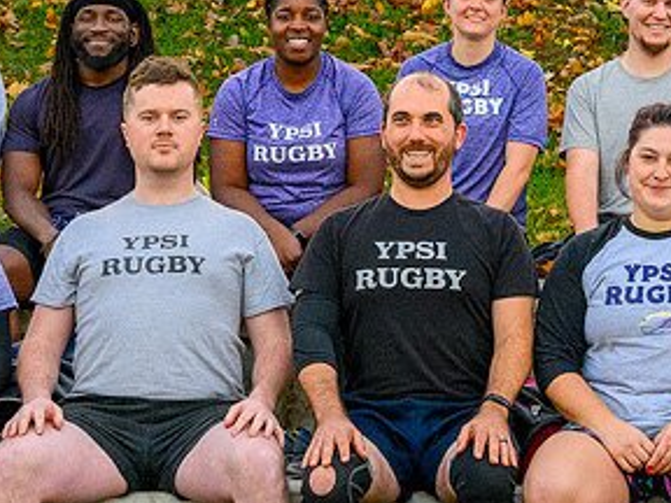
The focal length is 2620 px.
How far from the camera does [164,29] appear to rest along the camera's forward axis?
13.0 meters

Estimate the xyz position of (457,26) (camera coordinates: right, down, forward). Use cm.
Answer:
(34, -62, 730)

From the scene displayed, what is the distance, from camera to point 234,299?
6.30 meters

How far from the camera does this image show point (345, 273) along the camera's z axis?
6253 mm

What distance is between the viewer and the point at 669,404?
239 inches

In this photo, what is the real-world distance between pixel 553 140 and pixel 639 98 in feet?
12.7

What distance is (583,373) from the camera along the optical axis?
6225 mm

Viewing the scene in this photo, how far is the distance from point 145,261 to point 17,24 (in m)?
7.03

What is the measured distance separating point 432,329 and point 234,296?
1.56 feet

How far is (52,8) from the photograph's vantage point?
13389 millimetres

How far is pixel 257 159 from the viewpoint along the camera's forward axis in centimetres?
723

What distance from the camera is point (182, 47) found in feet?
42.0

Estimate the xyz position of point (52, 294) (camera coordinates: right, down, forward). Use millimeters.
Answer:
(-653, 100, 6341)

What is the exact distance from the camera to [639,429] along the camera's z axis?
6.07 metres

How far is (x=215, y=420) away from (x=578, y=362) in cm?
86

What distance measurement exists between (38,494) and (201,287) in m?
0.61

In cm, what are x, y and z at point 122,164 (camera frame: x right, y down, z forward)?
(-57, -24, 732)
